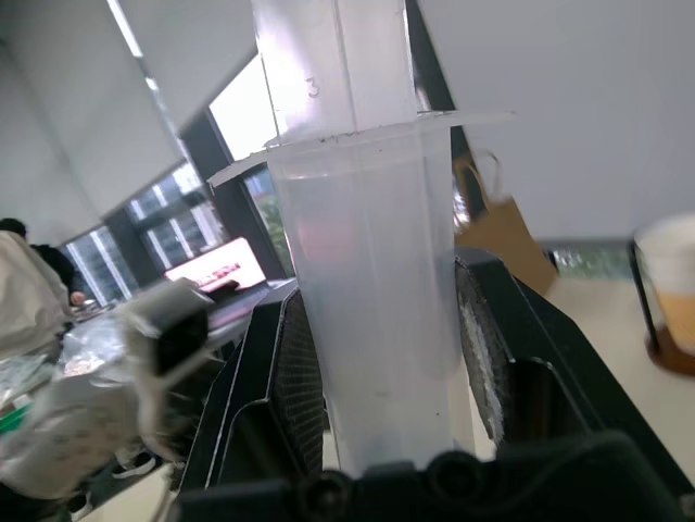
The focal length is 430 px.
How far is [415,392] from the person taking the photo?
0.300ft

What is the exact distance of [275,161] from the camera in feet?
0.26

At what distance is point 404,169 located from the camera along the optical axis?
0.08 m

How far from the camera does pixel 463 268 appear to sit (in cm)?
8.3

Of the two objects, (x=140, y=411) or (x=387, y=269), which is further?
(x=140, y=411)

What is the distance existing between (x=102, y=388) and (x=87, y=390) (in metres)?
0.01

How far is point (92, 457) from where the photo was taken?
27.9cm

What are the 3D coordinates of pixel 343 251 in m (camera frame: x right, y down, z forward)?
(0.000, -0.002, 0.081)

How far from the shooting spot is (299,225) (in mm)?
82

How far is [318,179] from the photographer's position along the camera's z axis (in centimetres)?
7.8

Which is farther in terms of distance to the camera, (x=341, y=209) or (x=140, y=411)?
(x=140, y=411)

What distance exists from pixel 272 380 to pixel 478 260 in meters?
0.05

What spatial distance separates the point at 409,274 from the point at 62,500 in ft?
1.08

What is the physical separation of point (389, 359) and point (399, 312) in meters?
0.01

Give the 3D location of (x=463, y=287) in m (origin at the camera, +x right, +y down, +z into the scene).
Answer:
(0.024, 0.005, 0.085)

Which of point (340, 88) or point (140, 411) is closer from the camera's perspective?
point (340, 88)

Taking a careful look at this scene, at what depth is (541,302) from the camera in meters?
0.07

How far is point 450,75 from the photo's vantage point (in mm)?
825

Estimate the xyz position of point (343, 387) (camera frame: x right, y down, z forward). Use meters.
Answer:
(0.000, 0.027, 0.092)

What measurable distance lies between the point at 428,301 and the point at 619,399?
3.5 centimetres

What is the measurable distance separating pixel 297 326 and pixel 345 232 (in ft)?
0.07
